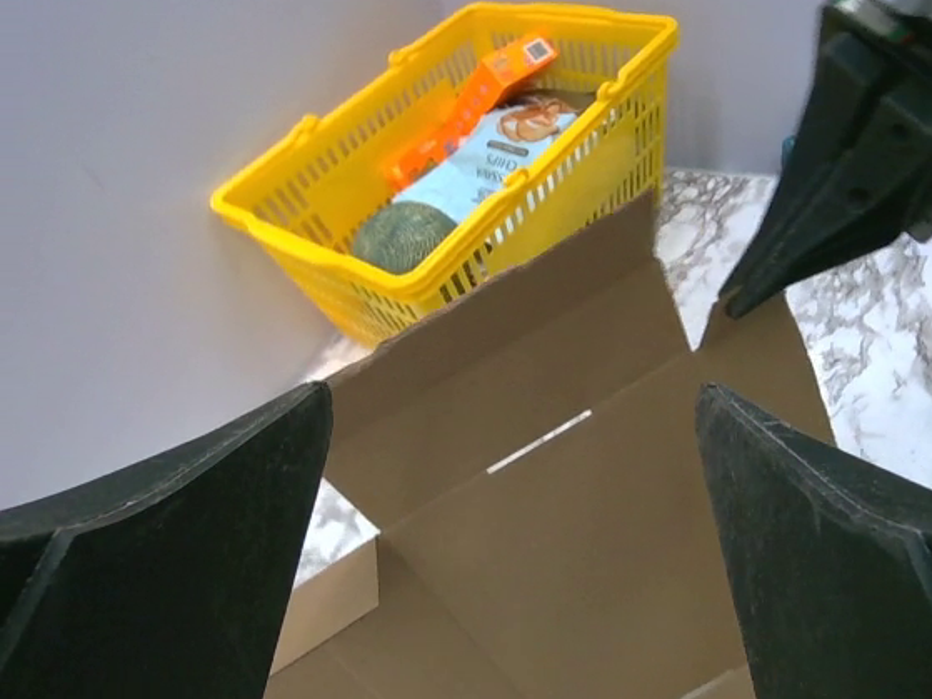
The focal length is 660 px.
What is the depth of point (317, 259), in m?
0.562
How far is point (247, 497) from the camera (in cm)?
10.8
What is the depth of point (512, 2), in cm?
89.0
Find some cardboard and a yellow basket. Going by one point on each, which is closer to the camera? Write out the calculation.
Cardboard: pixel (554, 576), depth ~ 36.2 cm
Yellow basket: pixel (302, 199), depth ~ 74.8 cm
Comparison: 36.2 < 74.8
Closer: cardboard
